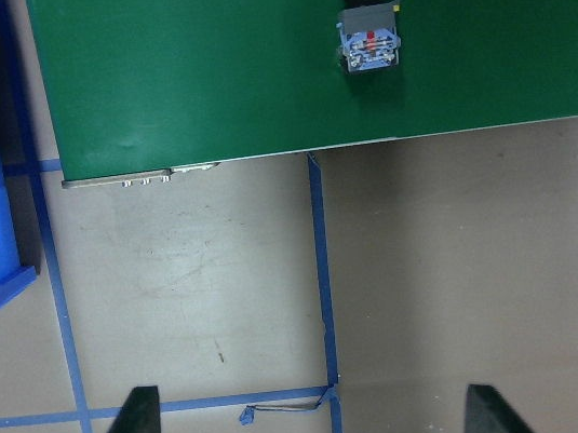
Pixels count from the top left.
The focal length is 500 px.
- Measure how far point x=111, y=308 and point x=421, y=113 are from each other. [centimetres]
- The direct distance between point x=111, y=308 and point x=421, y=113 works out to 31.5 centimeters.
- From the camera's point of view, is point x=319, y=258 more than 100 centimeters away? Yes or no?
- no
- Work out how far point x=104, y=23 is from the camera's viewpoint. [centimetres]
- Along the camera's viewing axis, point x=104, y=23 is 33.7 centimeters out.
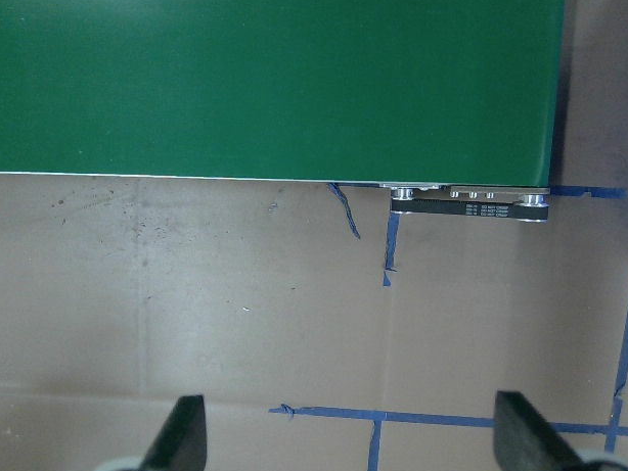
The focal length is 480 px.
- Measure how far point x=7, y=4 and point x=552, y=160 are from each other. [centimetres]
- The direct distance between point x=7, y=4 and point x=552, y=160 works out to 48.8 centimeters.
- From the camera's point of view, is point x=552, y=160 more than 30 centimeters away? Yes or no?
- yes
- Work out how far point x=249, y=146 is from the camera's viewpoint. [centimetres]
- Along the camera's viewing axis, point x=249, y=146 is 38.5 centimeters out.
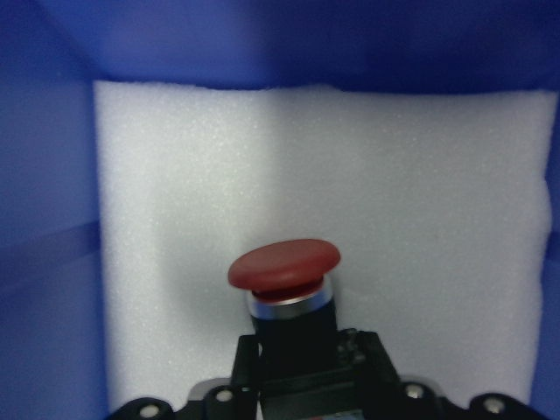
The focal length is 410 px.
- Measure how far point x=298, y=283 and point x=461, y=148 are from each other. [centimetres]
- The direct distance between point x=298, y=283 and point x=461, y=148 works out to 8.0 centimeters.
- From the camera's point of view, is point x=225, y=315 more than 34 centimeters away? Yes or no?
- no
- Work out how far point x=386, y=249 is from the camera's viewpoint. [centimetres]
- Along the camera's viewing axis, point x=386, y=249 is 15.8 centimeters out.
